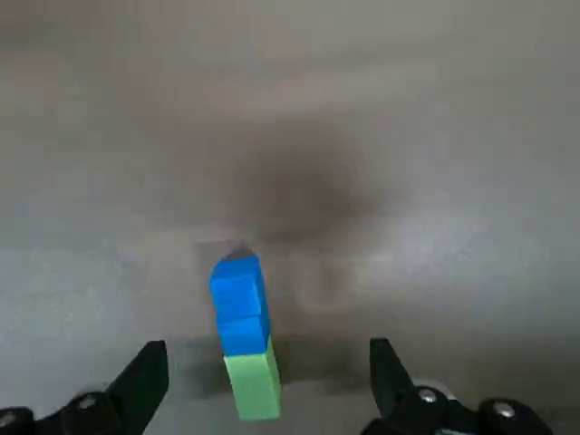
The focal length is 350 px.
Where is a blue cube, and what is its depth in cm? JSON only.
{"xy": [236, 281], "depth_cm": 13.9}
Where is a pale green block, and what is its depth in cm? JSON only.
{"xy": [255, 376], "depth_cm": 15.0}
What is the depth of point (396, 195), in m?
0.150
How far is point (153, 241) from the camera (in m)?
0.161
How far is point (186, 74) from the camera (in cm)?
13.9
